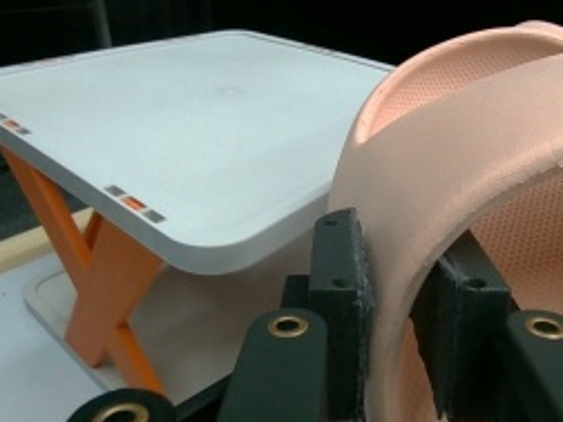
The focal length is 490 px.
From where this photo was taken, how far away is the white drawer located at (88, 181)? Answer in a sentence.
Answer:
I can't answer that: there isn't a white drawer in the photo.
Please tell me the depth of the surface at (204, 378) as seen from the camera. Answer in a sentence.
Answer:
Looking through the camera, the surface at (204, 378) is about 0.323 metres away.
what depth is the surface at (161, 10) at
Answer in a sentence.
Answer:
In this image, the depth of the surface at (161, 10) is roughly 2.436 metres.
Point to any white square platform.
Answer:
(173, 139)
